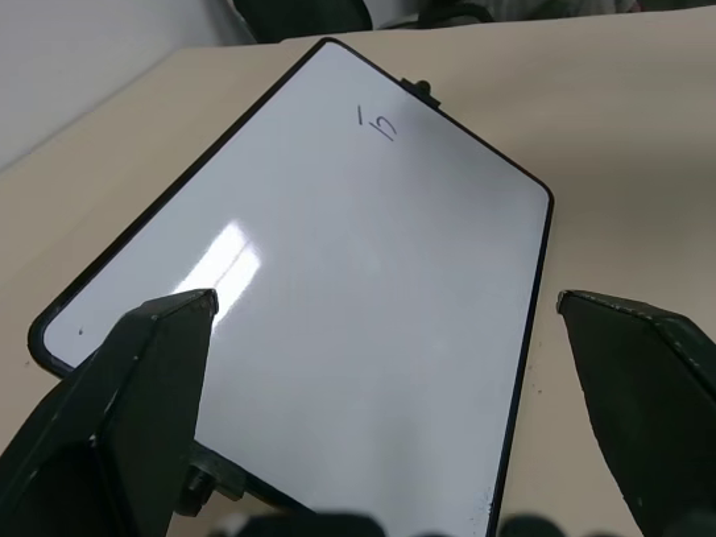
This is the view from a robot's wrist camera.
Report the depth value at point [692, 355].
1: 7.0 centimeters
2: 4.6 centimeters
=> 1
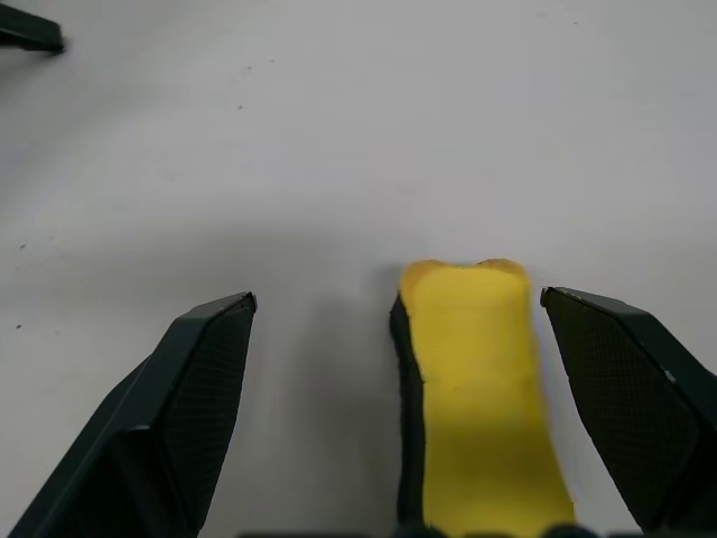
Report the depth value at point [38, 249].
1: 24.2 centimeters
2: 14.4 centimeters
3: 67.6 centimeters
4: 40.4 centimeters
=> 2
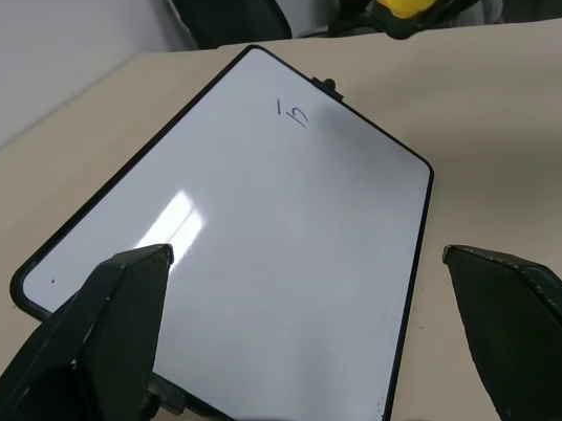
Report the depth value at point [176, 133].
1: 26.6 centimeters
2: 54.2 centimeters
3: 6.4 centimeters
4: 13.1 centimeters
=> 1
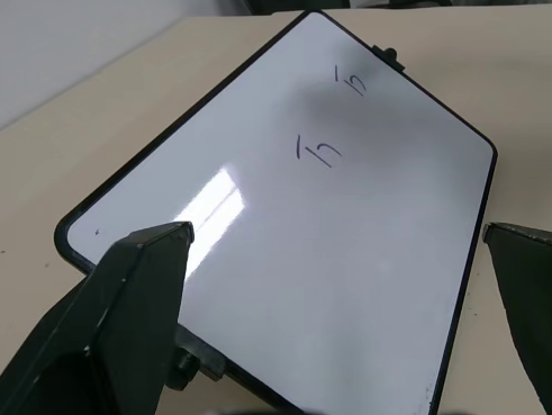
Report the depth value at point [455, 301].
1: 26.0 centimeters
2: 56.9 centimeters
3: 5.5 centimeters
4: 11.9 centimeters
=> 1
